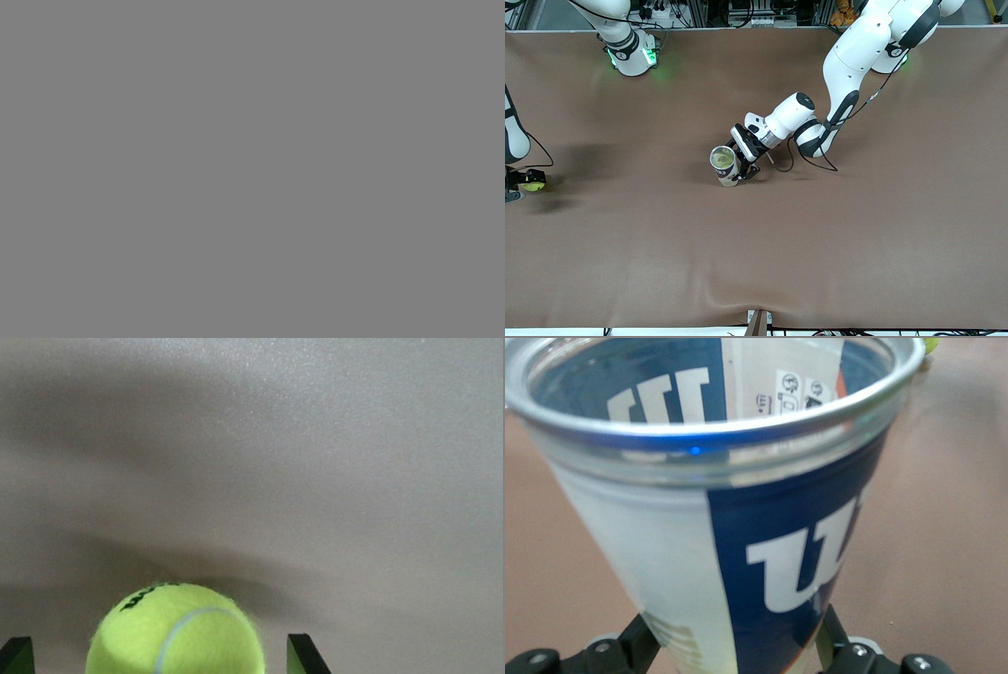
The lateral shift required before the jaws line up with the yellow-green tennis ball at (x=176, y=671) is 0.006 m to the right.
